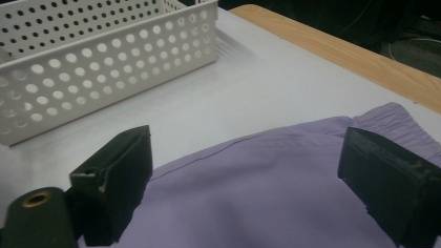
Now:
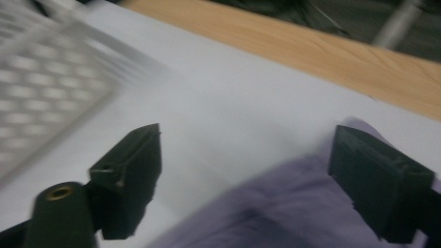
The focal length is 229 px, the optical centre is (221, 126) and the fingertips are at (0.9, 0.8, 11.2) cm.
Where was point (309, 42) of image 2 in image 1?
[372, 62]
